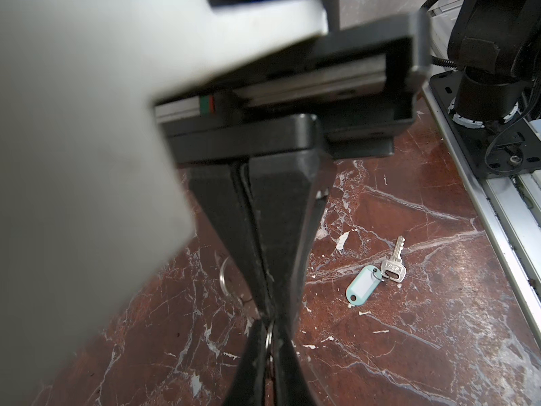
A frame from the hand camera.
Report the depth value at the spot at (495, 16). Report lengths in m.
about 0.21 metres

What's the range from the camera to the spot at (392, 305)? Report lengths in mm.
about 246 millimetres

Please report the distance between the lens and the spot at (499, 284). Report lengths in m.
about 0.22 metres

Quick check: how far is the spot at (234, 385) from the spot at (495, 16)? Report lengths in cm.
about 34 centimetres

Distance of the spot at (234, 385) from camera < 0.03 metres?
no

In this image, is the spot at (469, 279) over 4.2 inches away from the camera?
yes

